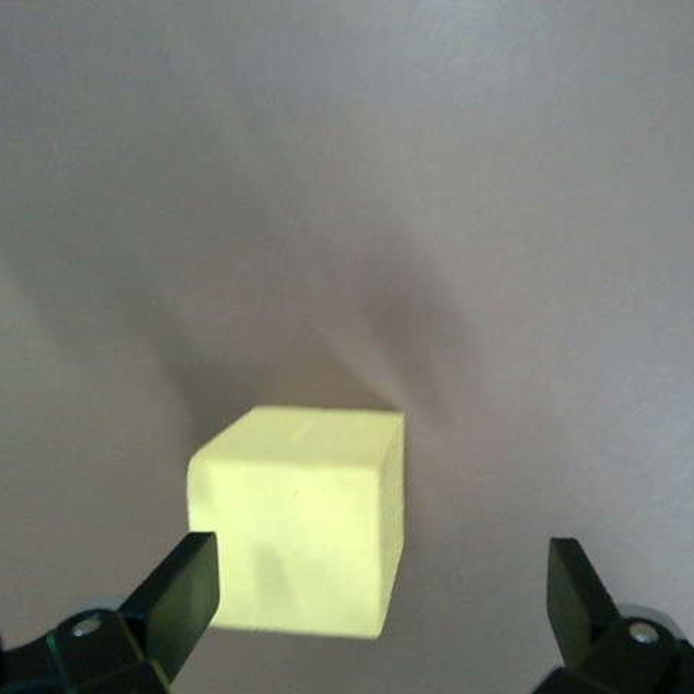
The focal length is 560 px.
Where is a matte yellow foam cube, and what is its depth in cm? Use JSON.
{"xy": [297, 487], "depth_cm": 17.4}
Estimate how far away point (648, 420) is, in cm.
21.9
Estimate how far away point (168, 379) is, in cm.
23.3
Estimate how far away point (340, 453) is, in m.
0.186
